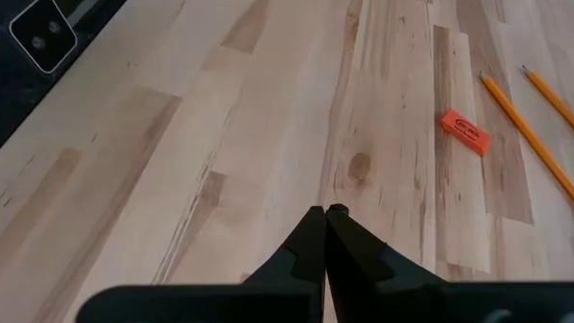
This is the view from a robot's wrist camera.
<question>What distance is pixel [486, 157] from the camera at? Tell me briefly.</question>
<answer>From the viewpoint of this photo, pixel [486, 157] is 26.9 centimetres away.</answer>
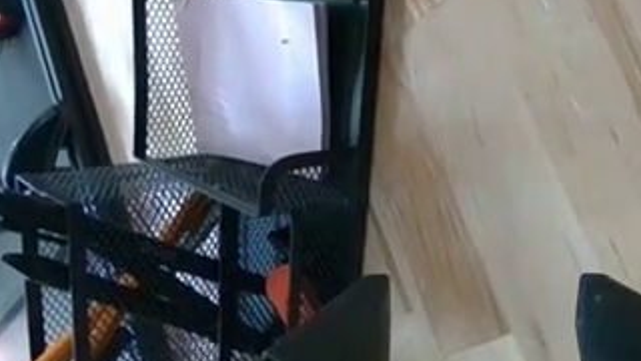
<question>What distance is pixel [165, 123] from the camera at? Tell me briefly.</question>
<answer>From the viewpoint of this photo, pixel [165, 123] is 30.5 centimetres away.</answer>
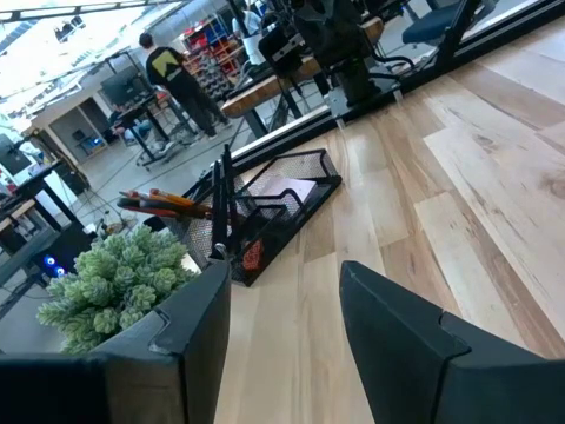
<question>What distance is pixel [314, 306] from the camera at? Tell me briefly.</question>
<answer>From the viewpoint of this photo, pixel [314, 306] is 35.7 centimetres away.</answer>
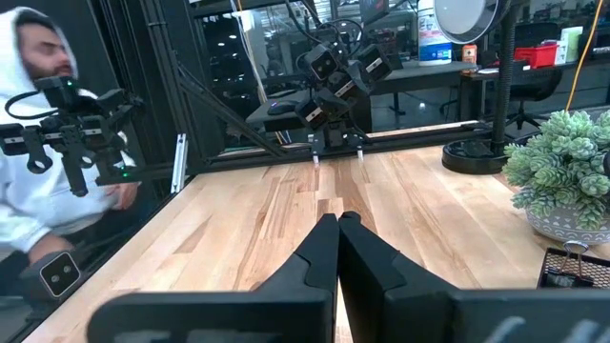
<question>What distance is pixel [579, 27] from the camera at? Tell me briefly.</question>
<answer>From the viewpoint of this photo, pixel [579, 27] is 201.2 centimetres away.</answer>
